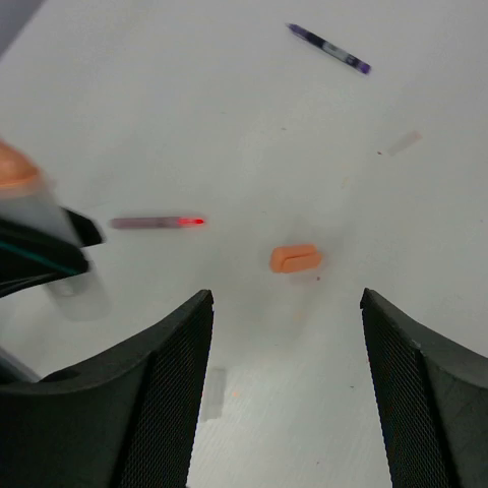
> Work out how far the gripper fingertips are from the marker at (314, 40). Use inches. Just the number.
15.0
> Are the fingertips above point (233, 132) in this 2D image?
no
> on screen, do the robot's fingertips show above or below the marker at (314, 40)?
below
